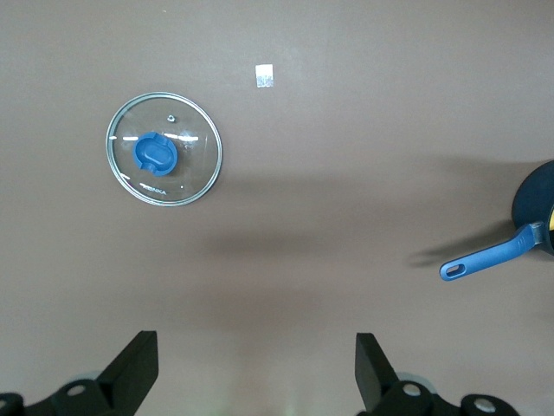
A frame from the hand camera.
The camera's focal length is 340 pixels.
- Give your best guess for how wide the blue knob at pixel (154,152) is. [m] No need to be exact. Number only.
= 0.06
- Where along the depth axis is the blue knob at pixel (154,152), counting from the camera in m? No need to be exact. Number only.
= 0.46
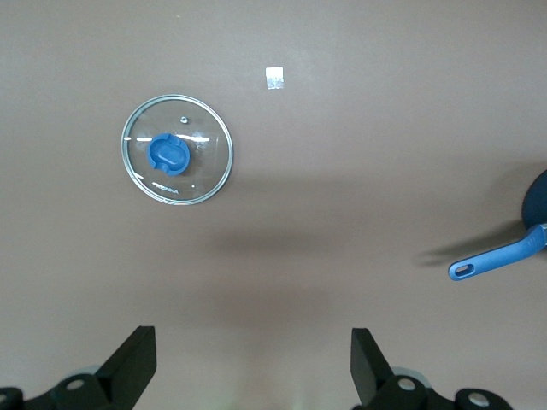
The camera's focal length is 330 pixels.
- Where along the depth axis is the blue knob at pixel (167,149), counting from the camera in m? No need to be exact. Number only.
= 0.47
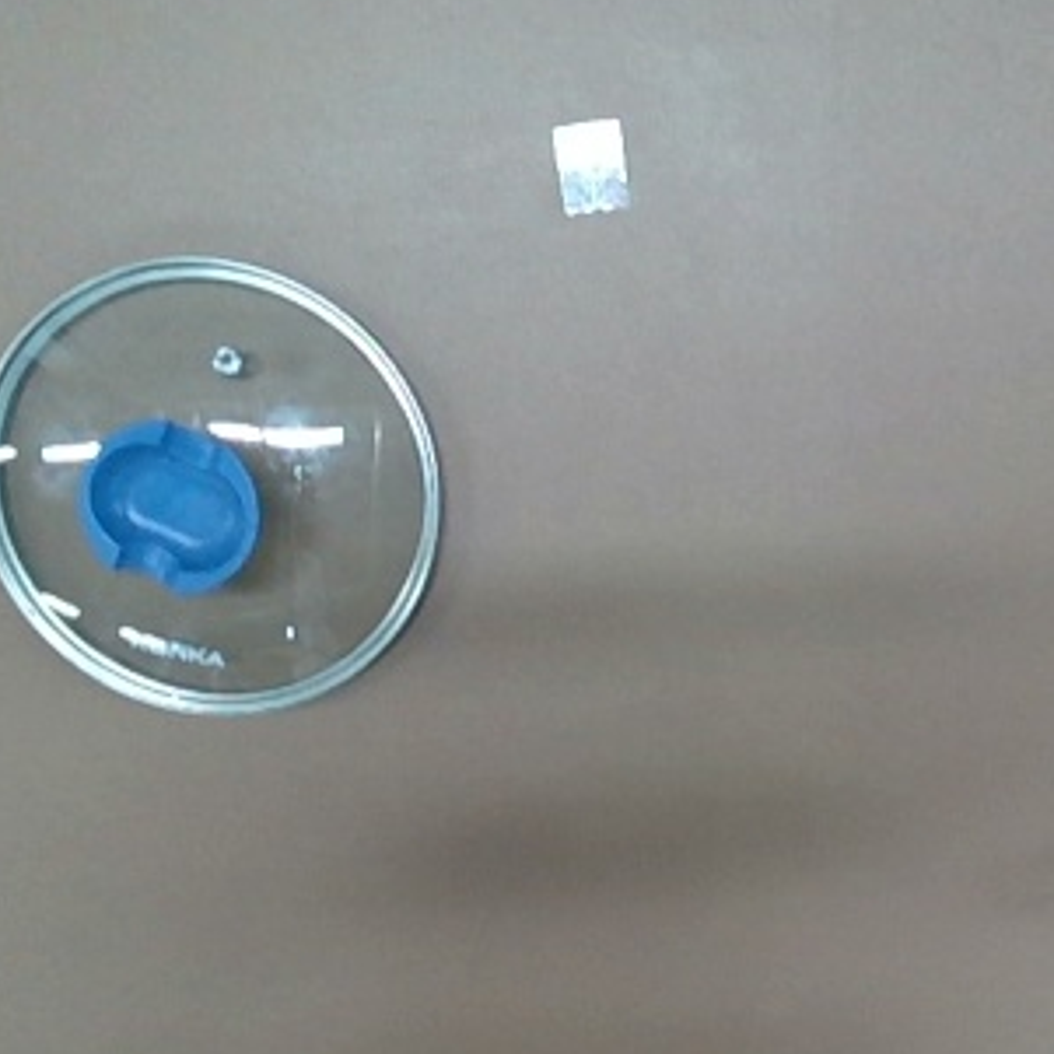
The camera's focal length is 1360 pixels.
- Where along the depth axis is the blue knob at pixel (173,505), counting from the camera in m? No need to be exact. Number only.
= 0.46
